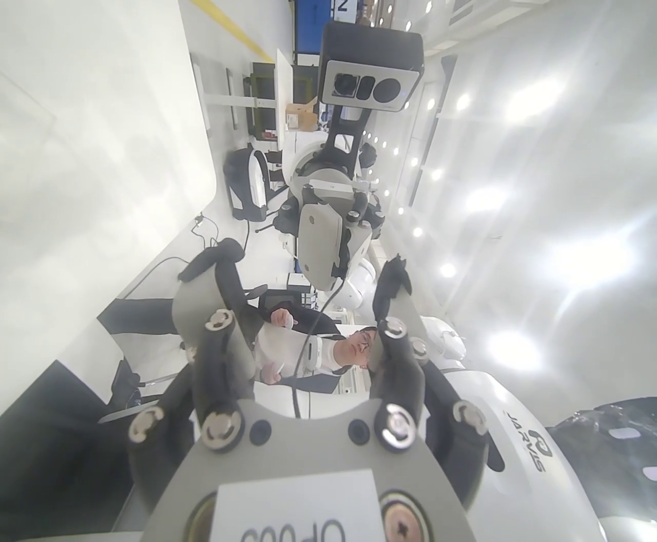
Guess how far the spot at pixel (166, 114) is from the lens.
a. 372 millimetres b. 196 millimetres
a
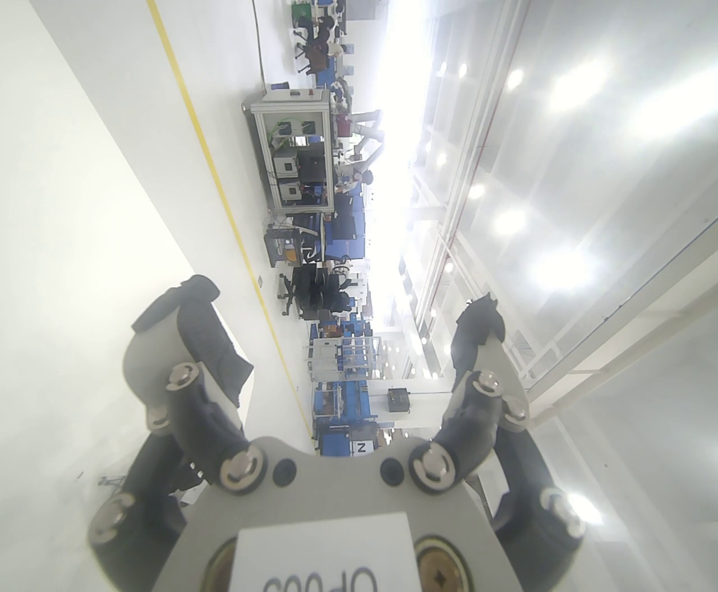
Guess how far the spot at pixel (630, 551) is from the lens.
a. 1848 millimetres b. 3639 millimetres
b
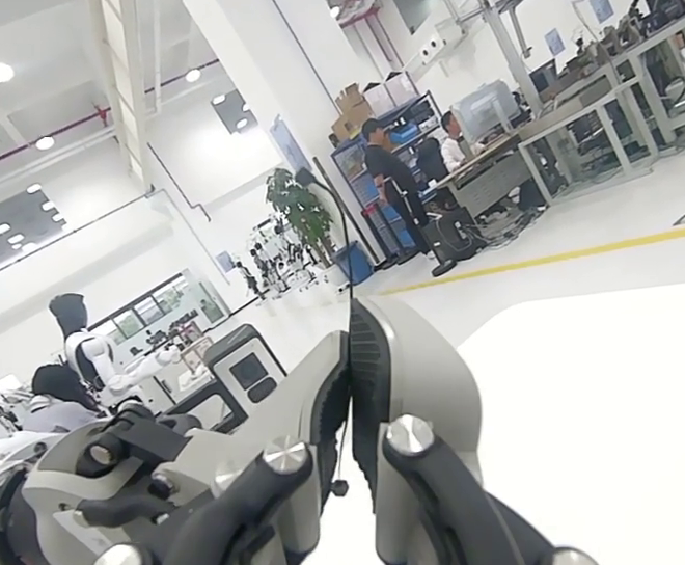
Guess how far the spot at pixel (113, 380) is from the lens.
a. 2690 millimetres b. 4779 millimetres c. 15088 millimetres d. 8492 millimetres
a
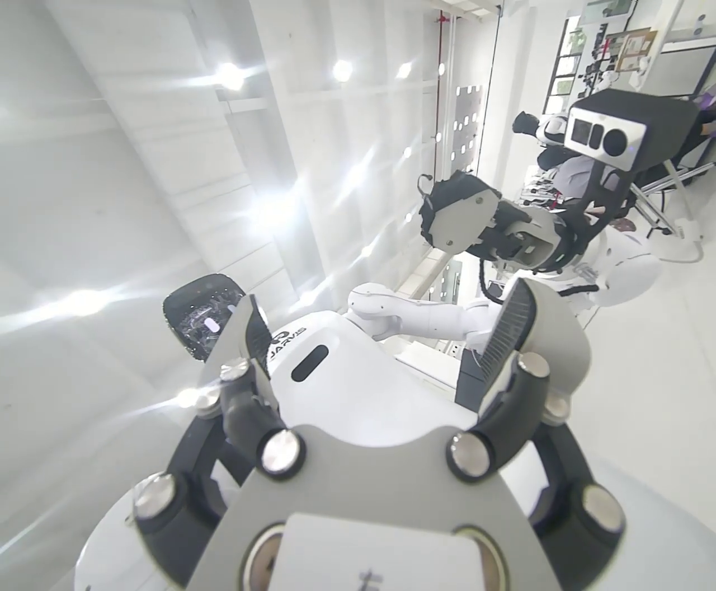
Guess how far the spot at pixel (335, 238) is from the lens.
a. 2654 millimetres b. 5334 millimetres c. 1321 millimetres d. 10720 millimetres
b
